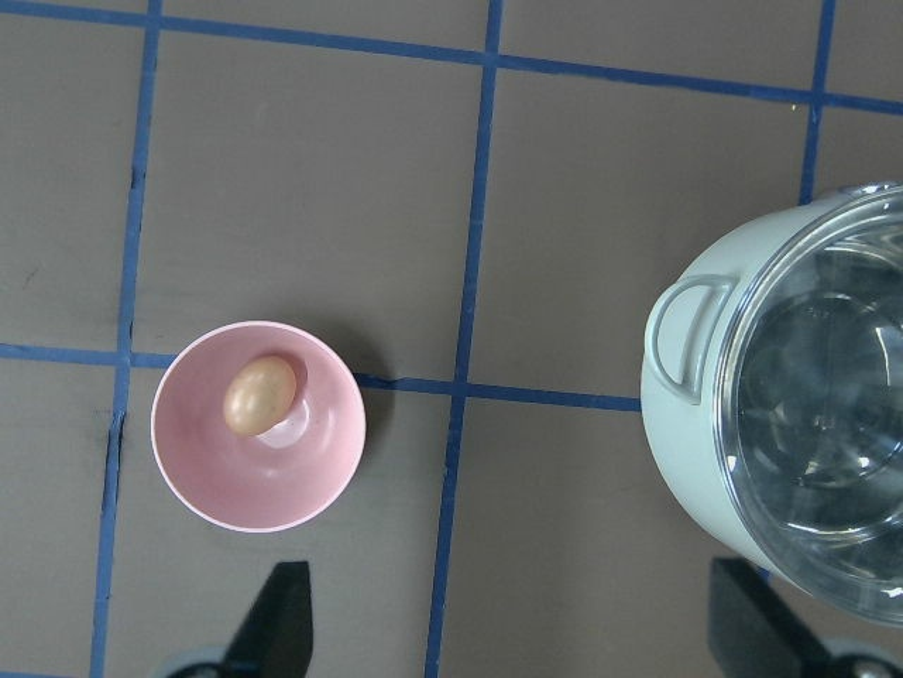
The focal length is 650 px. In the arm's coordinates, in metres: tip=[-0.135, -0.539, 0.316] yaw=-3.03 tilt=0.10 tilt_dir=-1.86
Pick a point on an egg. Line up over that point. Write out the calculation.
Egg: pixel (258, 396)
Going straight down, the gripper lands at: (456, 414)
Gap right in the picture ≈ -0.133 m
Gap up in the picture ≈ 0.019 m
Picture right, in the arm's axes = (cos(yaw), sin(yaw)) = (cos(-3.03), sin(-3.03)) = (-0.994, -0.111)
Picture up, in the arm's axes = (-sin(yaw), cos(yaw)) = (0.111, -0.994)
Move = gap right × picture right + gap up × picture up = -0.133 × (-0.994, -0.111) + 0.019 × (0.111, -0.994) = (0.134, -0.004) m
New position = tip + move = (-0.135, -0.539) + (0.134, -0.004) = (-0.001, -0.543) m
Distance to move = √(0.134² + (-0.004)²) = 0.134 m
Already lined up (within 0.02 m)? 0.134 ≥ 0.02, so no
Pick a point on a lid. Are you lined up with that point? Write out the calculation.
Lid: pixel (810, 363)
Going straight down, the gripper lands at: (456, 414)
Gap right in the picture ≈ 0.244 m
Gap up in the picture ≈ 0.036 m
Picture right, in the arm's axes = (cos(yaw), sin(yaw)) = (cos(-3.03), sin(-3.03)) = (-0.994, -0.111)
Picture up, in the arm's axes = (-sin(yaw), cos(yaw)) = (0.111, -0.994)
Move = gap right × picture right + gap up × picture up = 0.244 × (-0.994, -0.111) + 0.036 × (0.111, -0.994) = (-0.239, -0.063) m
New position = tip + move = (-0.135, -0.539) + (-0.239, -0.063) = (-0.374, -0.602) m
Distance to move = √((-0.239)² + (-0.063)²) = 0.247 m
Lined up (within 0.02 m)? 0.247 ≥ 0.02, so no
